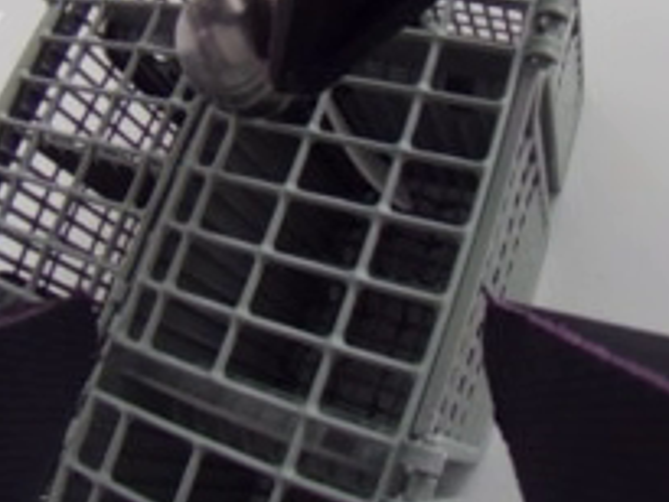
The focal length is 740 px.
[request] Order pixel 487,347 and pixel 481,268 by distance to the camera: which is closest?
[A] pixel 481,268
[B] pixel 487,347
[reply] B
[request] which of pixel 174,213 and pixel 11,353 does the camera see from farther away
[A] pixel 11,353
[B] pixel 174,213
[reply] B
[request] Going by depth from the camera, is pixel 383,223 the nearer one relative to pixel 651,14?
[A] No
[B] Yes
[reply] B
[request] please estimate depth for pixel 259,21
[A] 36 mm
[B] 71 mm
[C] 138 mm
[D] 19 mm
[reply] C
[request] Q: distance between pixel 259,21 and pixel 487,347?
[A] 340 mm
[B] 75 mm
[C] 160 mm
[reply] B
